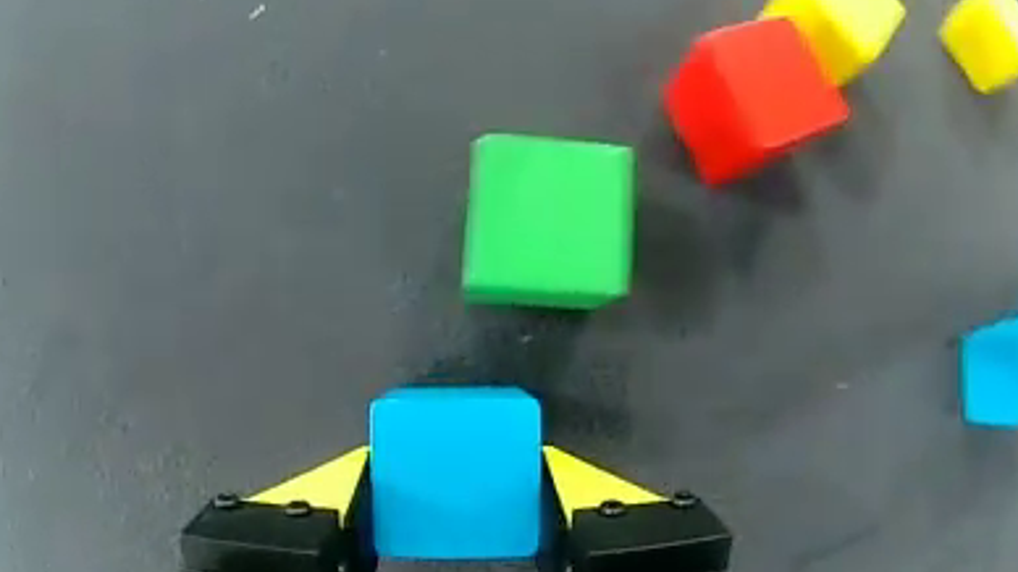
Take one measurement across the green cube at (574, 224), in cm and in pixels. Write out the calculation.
Physical size: about 3.0 cm
Edge pixels: (468, 217), (633, 229)
Size in the image = sqrt((633 - 468)^2 + (229 - 217)^2) = 165 px
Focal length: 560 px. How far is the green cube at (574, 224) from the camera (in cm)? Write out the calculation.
Depth = focal length * physical size / size in the image = 560 * 3.0 / 165 = 10.2 cm
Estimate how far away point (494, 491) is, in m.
0.085
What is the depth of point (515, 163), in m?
0.102
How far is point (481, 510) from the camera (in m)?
0.084
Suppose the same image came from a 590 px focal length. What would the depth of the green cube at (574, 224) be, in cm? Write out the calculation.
Depth = focal length * physical size / size in the image = 590 * 3.0 / 165 = 10.7 cm
